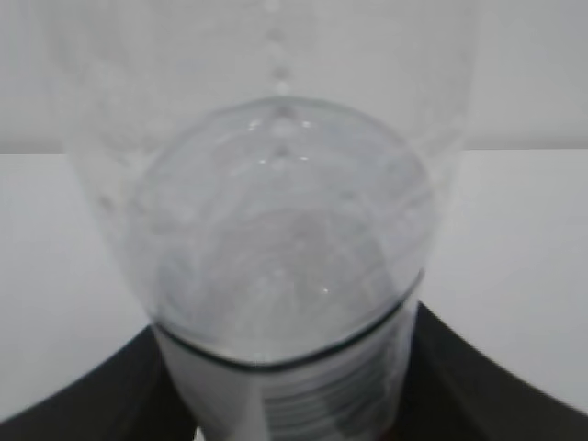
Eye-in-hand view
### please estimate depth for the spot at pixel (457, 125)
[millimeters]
Around 352 millimeters.

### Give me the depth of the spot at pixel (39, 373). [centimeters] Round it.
The spot at pixel (39, 373) sits about 21 centimeters away.

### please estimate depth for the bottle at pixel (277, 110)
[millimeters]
I'd estimate 346 millimeters.

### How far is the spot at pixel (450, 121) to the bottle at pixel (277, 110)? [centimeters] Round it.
~13 centimeters

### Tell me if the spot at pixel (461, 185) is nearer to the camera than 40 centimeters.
Yes

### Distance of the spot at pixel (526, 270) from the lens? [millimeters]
The spot at pixel (526, 270) sits about 246 millimeters away.

